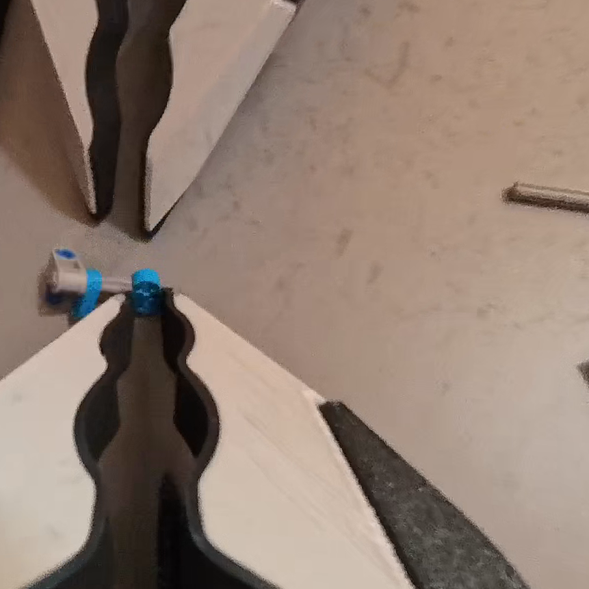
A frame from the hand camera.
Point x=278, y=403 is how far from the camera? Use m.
0.096m
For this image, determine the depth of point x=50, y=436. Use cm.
7.9cm
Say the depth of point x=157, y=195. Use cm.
14.5cm
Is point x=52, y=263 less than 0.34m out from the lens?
yes
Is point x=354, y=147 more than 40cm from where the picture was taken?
no
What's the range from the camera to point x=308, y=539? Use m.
0.071m
